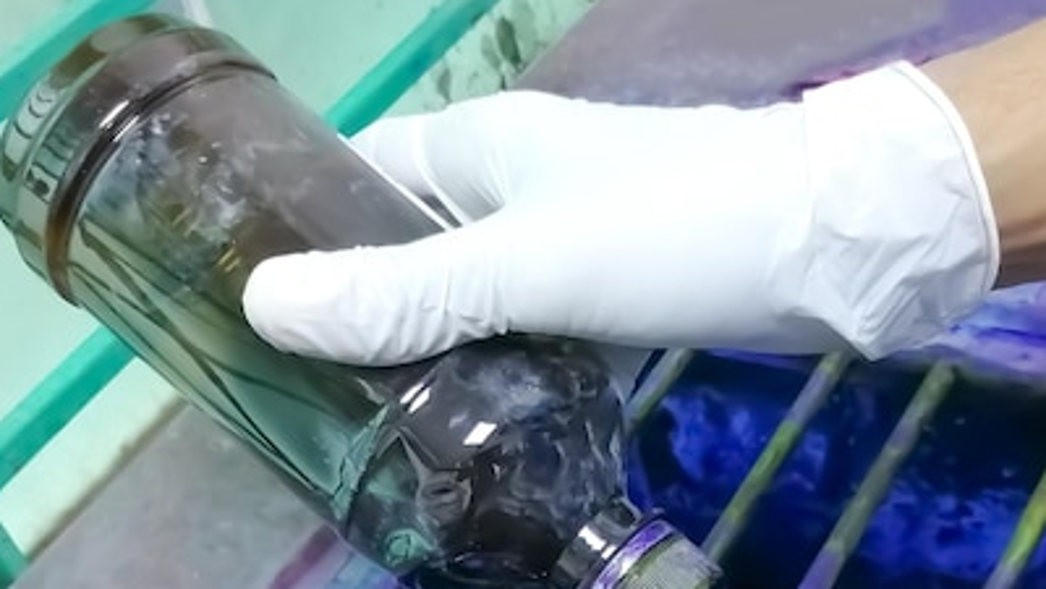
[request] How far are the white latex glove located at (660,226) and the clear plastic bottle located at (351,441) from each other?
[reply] Approximately 3.4in.
